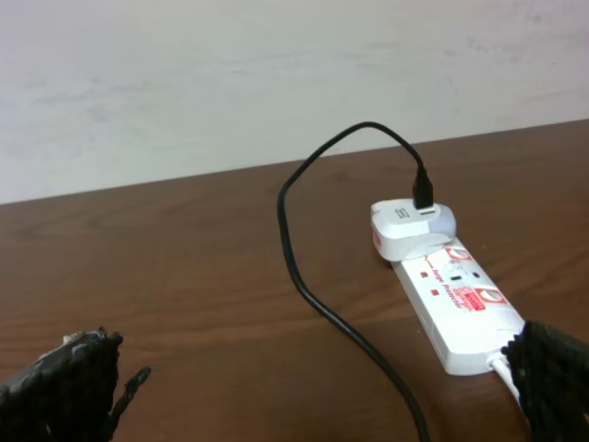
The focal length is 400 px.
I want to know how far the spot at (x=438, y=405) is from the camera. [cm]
24.9

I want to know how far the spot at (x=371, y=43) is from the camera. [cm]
54.8

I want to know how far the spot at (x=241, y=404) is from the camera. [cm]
27.0

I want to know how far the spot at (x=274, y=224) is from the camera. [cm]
46.6

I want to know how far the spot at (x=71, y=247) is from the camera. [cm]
48.2

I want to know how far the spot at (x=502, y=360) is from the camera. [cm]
25.5

